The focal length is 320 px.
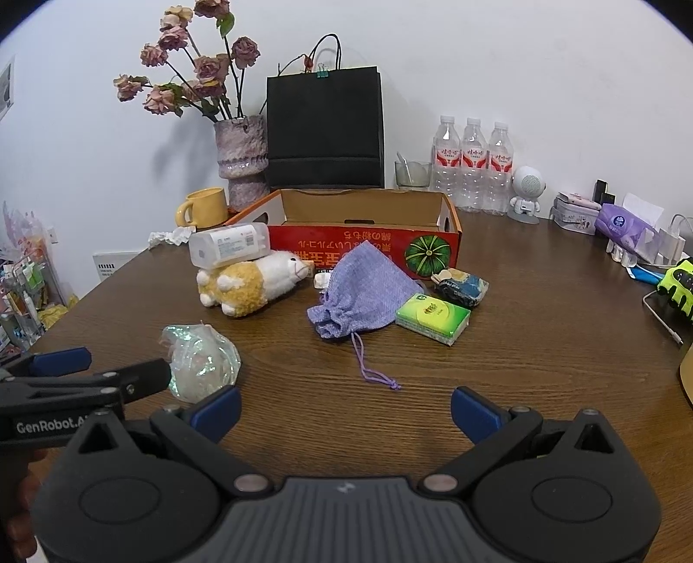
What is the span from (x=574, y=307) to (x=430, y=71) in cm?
59.8

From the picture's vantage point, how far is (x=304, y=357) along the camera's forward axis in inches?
12.20

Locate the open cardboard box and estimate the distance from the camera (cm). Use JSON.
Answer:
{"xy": [325, 237], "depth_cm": 41.3}

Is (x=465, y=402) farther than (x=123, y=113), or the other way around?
(x=123, y=113)

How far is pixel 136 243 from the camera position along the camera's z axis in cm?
100.9

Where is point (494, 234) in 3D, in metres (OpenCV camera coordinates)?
(0.286, -0.149, 0.574)

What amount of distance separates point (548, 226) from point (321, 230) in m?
0.567

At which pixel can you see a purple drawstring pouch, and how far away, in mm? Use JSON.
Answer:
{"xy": [364, 295], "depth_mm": 352}

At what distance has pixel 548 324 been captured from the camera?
0.336 metres

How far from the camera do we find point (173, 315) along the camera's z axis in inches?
15.00

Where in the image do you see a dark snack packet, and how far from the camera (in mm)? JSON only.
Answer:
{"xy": [461, 284], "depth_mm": 369}

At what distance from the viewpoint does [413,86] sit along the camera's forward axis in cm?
60.5

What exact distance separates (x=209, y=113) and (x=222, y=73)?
12.6 cm

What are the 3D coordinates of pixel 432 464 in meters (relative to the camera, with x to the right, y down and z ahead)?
(0.061, 0.110, 0.209)

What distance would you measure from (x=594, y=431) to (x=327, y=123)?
2.276 feet

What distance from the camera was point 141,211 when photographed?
3.051ft

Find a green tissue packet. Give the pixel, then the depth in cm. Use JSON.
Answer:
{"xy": [433, 318], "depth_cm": 31.8}

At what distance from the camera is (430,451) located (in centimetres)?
21.8

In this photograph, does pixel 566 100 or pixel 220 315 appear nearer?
pixel 220 315

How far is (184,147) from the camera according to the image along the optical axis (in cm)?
78.4
